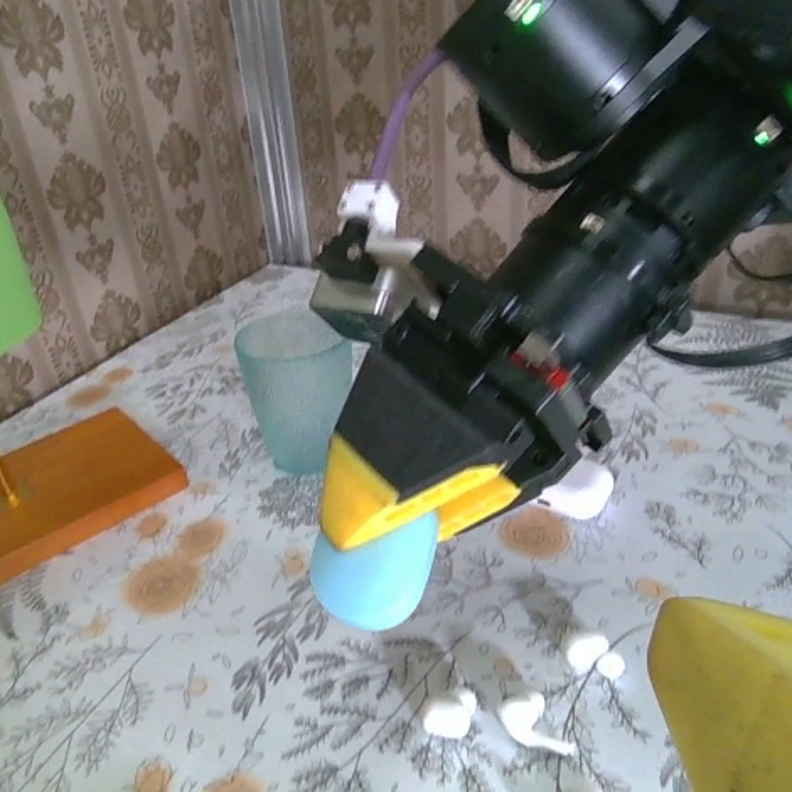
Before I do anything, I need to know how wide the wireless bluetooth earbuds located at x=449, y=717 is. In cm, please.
1.9 cm
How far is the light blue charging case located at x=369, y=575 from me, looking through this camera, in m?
0.230 m
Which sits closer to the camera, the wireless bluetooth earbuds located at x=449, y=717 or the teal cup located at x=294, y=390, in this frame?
the wireless bluetooth earbuds
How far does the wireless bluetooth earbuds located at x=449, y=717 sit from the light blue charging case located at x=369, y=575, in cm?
9.7 cm
